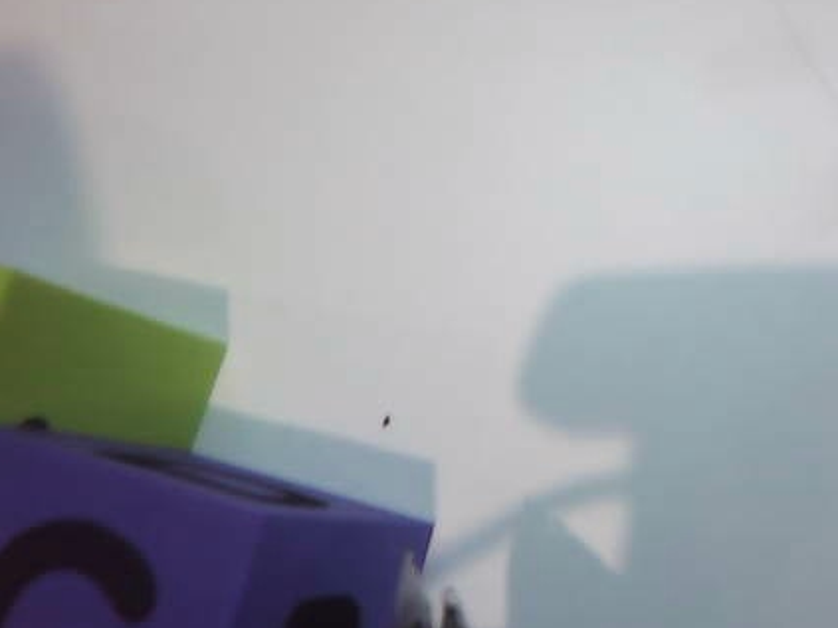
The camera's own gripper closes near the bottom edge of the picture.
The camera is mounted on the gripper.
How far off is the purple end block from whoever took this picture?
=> 4 in.
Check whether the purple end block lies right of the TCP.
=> No.
